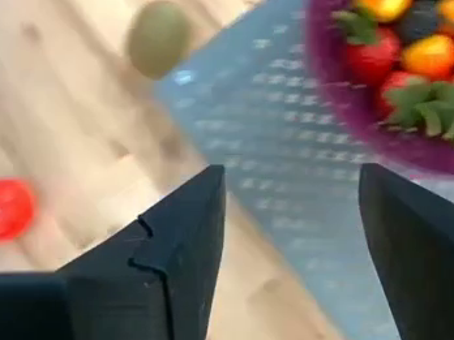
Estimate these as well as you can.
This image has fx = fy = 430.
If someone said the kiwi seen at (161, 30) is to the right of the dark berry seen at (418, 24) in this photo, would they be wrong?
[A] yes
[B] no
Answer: [A] yes
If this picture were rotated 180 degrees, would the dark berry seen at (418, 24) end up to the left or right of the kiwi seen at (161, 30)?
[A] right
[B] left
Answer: [B] left
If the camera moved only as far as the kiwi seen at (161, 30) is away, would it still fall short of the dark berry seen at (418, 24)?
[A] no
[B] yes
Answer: [A] no
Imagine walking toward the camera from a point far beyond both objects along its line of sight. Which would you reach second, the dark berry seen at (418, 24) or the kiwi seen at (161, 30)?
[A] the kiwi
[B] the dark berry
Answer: [B] the dark berry
